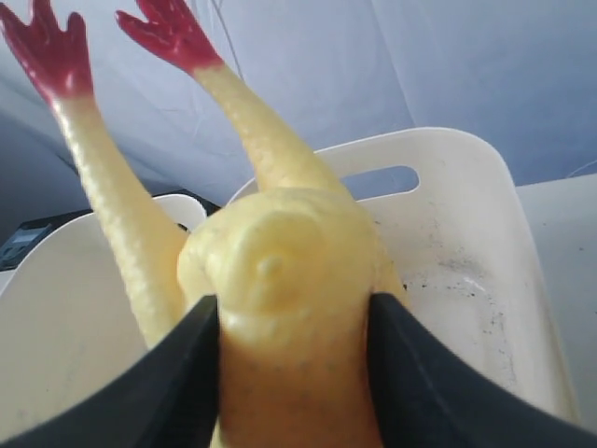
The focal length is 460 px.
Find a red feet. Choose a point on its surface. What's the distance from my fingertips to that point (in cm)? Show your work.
Where the fingertips would meet: at (294, 327), depth: about 12.0 cm
Red feet: at (171, 35), depth: about 17.4 cm
Ahead = object depth - fingertip depth = 17.4 - 12.0 = 5.4 cm
Right of the fingertips: about -4.7 cm
Down from the fingertips: about -9.6 cm
Distance = sqrt(ahead^2 + right^2 + down^2) = sqrt(5.4^2 + (-4.7)^2 + (-9.6)^2) = 12.0 cm
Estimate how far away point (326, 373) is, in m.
0.10
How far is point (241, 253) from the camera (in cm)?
10.1
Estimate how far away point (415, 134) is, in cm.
29.1
